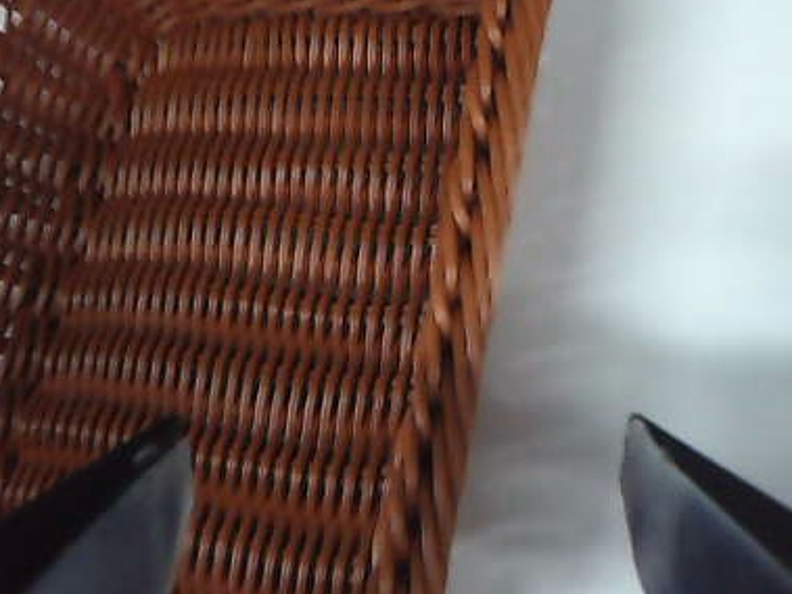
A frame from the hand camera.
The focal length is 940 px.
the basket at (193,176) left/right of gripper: Left
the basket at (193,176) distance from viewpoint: 29.5 cm
